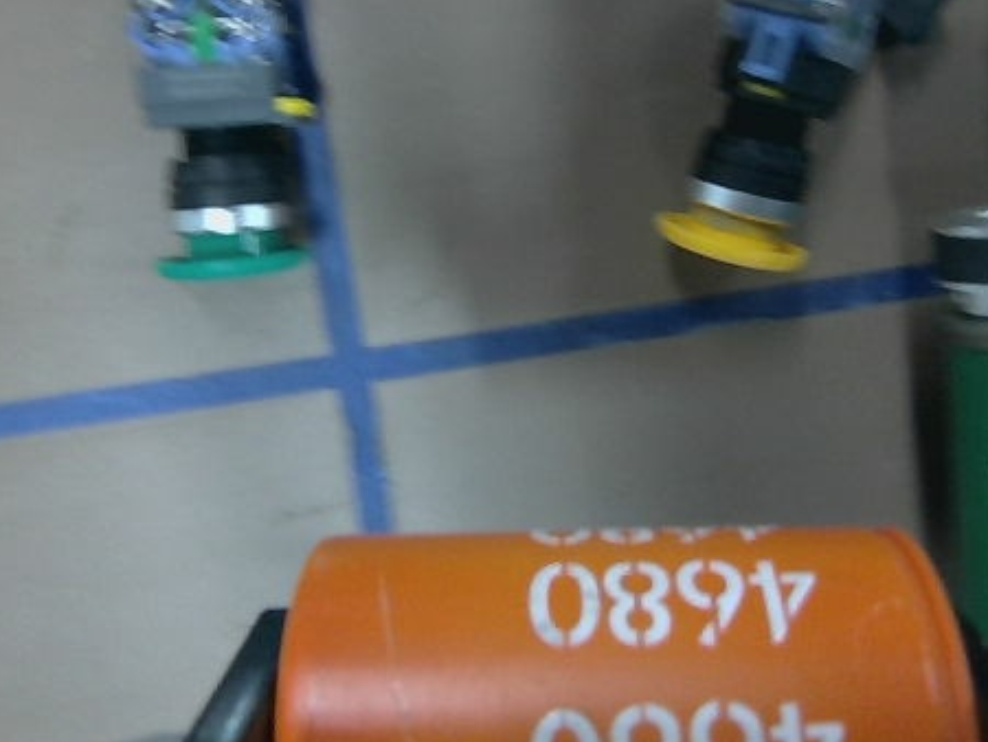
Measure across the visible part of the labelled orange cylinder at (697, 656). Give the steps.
Real size ≈ 7.8 cm
Opposite edges: (282, 656), (962, 656)
Size in pixels = 962 − 282 = 680 px
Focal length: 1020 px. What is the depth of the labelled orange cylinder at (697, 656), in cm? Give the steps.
Depth = focal length × real size / size in pixels = 1020 × 7.8 / 680 = 11.7 cm
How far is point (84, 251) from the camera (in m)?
0.277
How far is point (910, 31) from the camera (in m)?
0.261
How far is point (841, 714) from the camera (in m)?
0.111
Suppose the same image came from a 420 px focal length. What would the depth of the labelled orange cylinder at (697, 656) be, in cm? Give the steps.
Depth = focal length × real size / size in pixels = 420 × 7.8 / 680 = 4.8 cm
